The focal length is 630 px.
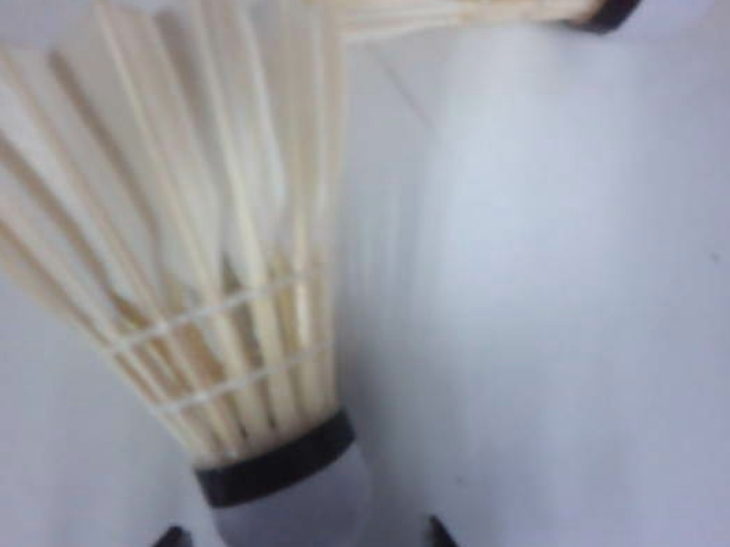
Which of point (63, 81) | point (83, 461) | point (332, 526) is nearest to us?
point (63, 81)

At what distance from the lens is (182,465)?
12.0 cm

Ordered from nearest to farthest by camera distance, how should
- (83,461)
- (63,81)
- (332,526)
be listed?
(63,81) → (332,526) → (83,461)

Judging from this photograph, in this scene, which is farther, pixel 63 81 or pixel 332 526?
pixel 332 526

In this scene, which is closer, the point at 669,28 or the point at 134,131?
the point at 134,131

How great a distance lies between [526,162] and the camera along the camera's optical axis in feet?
0.421

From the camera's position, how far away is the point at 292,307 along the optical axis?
3.59 inches

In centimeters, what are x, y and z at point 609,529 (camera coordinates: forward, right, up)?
(11.6, 4.5, -4.7)

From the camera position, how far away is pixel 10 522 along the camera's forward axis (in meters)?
0.119

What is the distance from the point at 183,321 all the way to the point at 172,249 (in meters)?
0.010

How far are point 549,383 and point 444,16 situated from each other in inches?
2.75

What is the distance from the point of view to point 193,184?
78 millimetres

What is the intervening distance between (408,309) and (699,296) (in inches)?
2.22

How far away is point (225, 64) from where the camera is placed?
7.8cm

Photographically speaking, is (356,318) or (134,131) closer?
(134,131)

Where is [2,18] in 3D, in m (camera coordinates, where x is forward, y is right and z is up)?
(0.136, -0.077, 0.054)

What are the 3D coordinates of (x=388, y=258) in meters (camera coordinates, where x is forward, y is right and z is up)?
(0.126, 0.005, 0.003)

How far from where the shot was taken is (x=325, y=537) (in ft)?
0.317

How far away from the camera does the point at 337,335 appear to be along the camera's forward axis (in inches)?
4.85

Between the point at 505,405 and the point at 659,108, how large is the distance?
2.68 inches

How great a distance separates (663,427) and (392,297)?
5.6cm

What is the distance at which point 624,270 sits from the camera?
4.89 inches

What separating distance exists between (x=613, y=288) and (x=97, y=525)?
10.8 centimetres
